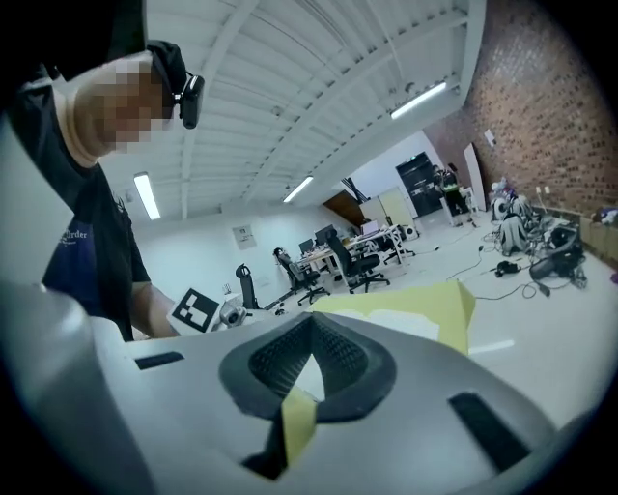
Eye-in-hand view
> what depth is the mat located at (435,302) at
Round it. Say it as you would aloud.
thirty centimetres
> I want the one farther from the camera, the spot at pixel (303,251) or the spot at pixel (310,258).
the spot at pixel (303,251)
> Say the depth of the spot at pixel (334,286). Round it. Say it as you would aloud.
three hundred eight centimetres
> Judging from the image, how far is the mat located at (435,302) from the spot at pixel (353,155)? Round it. Say it as you would aloud.
four hundred nine centimetres
> Relative to the camera, is the spot at pixel (257,145) nearer than the spot at pixel (266,198)?
yep
> The spot at pixel (258,197) and the spot at pixel (353,155): which one is nearer to the camera?
the spot at pixel (353,155)
> how far between the spot at pixel (258,197) and the spot at pixel (310,258)
Round it. Say it as you would aloud.
two hundred forty-four centimetres
